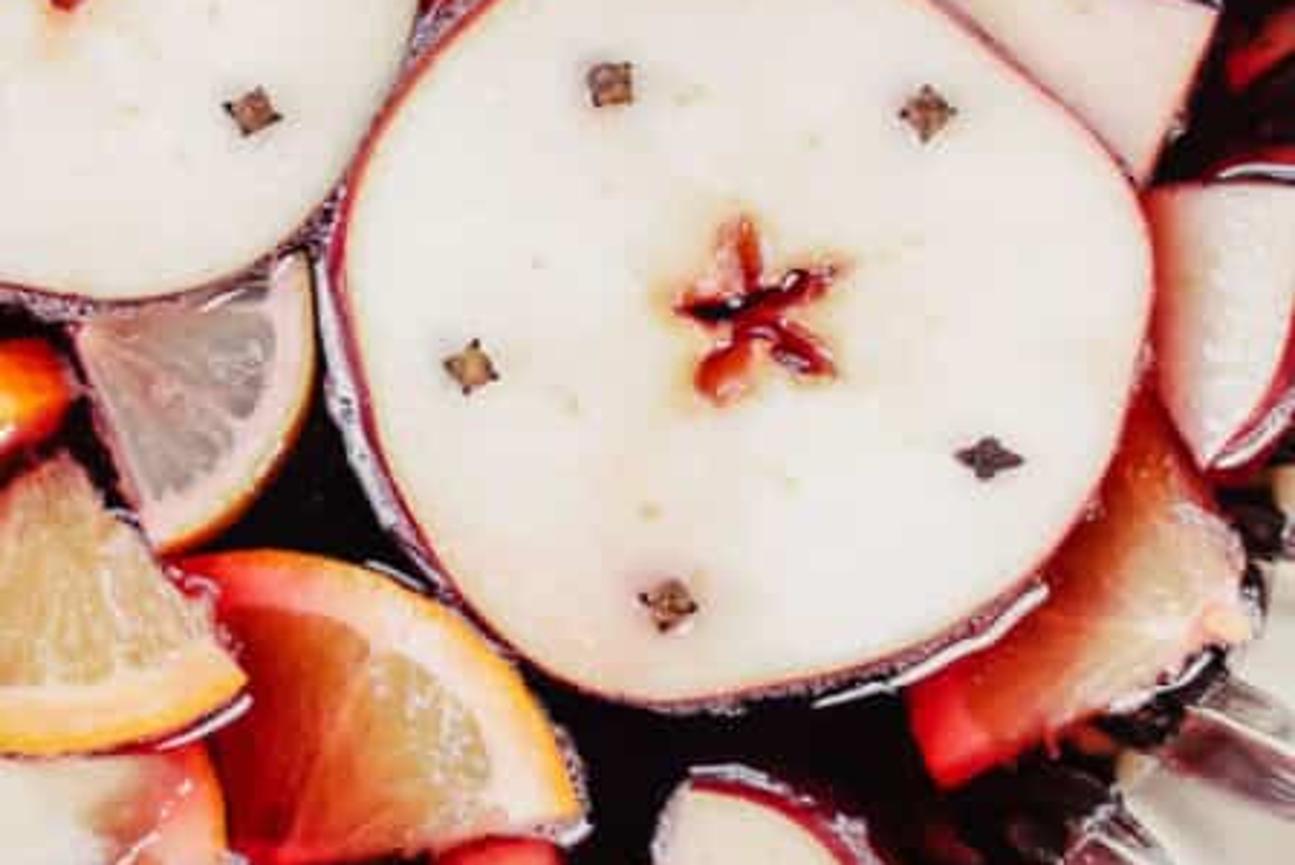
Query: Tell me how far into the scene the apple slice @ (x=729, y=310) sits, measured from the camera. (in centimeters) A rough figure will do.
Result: 33 centimeters, roughly.
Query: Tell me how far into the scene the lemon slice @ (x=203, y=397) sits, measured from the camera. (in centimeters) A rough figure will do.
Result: 33 centimeters, roughly.
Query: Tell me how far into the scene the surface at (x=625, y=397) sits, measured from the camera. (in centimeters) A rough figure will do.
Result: 33 centimeters, roughly.
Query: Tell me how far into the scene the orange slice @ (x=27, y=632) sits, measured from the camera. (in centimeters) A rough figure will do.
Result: 33 centimeters, roughly.
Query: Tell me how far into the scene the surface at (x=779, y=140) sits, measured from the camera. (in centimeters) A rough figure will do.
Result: 33 centimeters, roughly.
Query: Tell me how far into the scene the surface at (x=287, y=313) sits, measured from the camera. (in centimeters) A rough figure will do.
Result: 33 centimeters, roughly.
